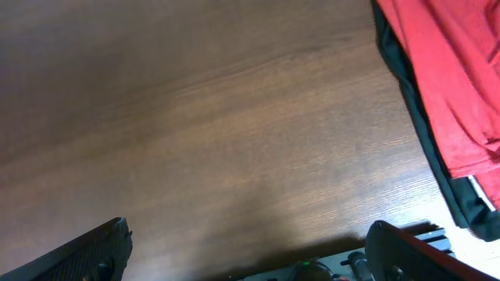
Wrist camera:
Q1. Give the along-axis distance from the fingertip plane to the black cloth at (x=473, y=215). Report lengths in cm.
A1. About 20.7 cm.

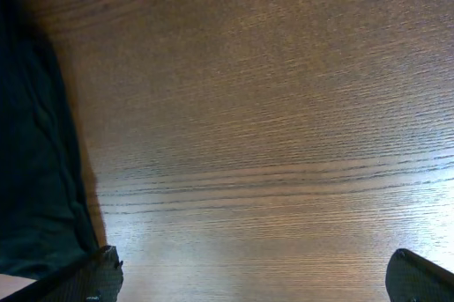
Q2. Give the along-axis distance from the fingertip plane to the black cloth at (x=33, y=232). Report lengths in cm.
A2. About 18.7 cm.

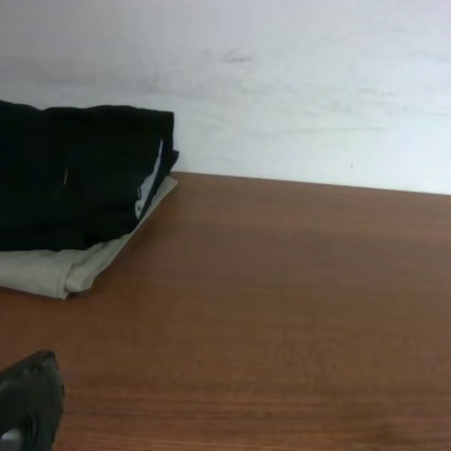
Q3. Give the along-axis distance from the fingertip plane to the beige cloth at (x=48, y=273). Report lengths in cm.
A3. About 22.9 cm.

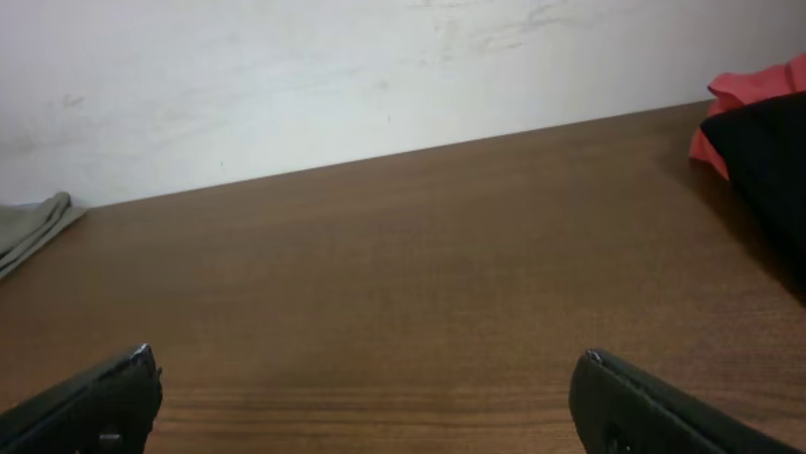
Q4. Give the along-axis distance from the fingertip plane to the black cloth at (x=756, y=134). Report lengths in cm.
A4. About 29.8 cm.

